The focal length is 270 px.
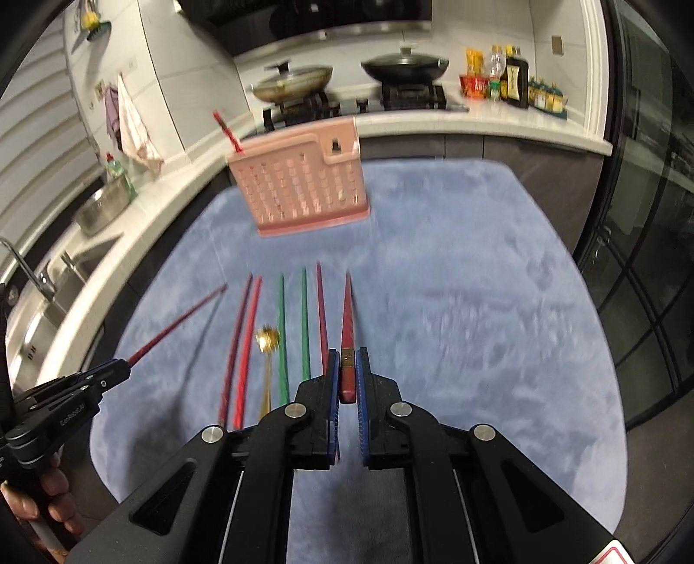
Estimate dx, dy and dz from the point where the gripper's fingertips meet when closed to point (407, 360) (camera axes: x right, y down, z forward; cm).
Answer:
(5.5, 2.8, 11.6)

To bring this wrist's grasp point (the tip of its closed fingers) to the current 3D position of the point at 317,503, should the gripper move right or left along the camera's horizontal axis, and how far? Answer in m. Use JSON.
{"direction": "left", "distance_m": 0.027}

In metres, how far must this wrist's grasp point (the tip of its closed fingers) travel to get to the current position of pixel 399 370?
0.125

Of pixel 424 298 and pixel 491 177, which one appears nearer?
pixel 424 298

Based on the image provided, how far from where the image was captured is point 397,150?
0.687 meters

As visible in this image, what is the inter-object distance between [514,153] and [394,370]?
2.541ft

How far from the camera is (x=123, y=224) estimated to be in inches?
21.18

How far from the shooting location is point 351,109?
74.5cm

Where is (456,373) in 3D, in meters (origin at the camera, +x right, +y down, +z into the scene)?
(0.099, 0.075, 0.226)

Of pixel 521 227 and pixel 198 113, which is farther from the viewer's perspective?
pixel 198 113

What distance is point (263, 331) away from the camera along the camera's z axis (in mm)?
283

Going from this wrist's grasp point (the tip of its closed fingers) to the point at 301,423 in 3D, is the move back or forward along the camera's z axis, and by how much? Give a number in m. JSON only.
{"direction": "back", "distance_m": 0.058}

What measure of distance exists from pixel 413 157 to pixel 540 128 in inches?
16.58

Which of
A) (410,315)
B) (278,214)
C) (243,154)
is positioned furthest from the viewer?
(278,214)

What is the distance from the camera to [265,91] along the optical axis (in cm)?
70.9

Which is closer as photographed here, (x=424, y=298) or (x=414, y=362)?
(x=414, y=362)

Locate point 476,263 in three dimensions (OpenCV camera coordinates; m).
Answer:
(0.158, -0.035, 0.305)

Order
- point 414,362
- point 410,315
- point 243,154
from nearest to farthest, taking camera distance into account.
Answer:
1. point 414,362
2. point 410,315
3. point 243,154

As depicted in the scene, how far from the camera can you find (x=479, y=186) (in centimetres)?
41.8

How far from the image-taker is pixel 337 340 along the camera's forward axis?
0.273 m

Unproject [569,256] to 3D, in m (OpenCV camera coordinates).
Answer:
(0.312, -0.051, 0.284)

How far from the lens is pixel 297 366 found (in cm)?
26.1

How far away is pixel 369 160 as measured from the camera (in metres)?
0.723

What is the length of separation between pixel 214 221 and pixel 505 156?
31.84 inches

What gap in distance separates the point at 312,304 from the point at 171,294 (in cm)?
26.3

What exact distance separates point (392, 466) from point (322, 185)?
1.177 feet

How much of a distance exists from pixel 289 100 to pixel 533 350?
1.014 m
